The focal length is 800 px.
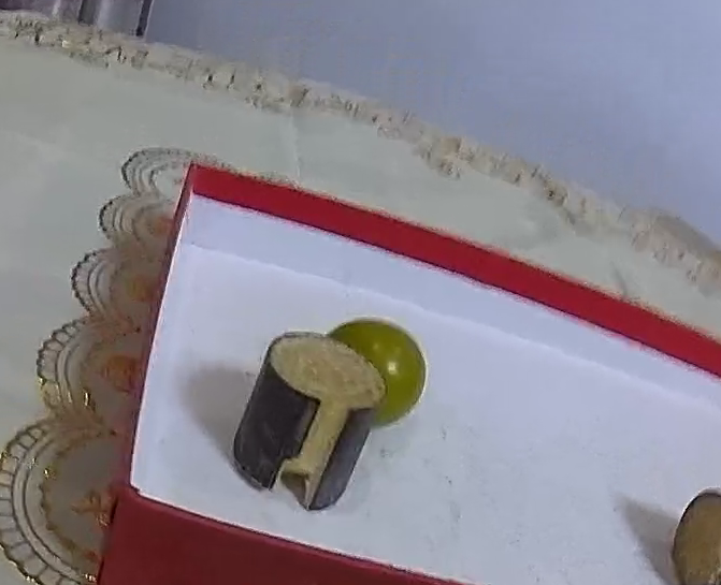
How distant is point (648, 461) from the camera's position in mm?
315

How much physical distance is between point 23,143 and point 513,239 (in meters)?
0.278

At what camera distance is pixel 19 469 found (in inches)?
7.37

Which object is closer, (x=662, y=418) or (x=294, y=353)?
(x=294, y=353)

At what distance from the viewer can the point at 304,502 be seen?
21.3 centimetres

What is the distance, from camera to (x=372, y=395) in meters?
0.209

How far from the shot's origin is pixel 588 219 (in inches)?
23.25

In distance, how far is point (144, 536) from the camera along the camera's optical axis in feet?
0.505

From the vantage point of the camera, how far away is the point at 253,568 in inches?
6.27

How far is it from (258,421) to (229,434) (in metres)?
0.026

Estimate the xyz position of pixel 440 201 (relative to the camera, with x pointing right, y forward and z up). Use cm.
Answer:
(4.8, 47.8, 5.5)

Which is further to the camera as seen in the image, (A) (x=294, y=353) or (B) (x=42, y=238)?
(B) (x=42, y=238)

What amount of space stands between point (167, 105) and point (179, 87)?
0.043m

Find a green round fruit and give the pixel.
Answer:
(390, 365)

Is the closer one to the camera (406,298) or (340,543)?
(340,543)

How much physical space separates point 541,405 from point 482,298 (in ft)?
0.184

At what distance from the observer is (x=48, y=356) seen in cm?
23.0

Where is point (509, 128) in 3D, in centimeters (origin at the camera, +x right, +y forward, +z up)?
(22.7, 118.1, 25.0)
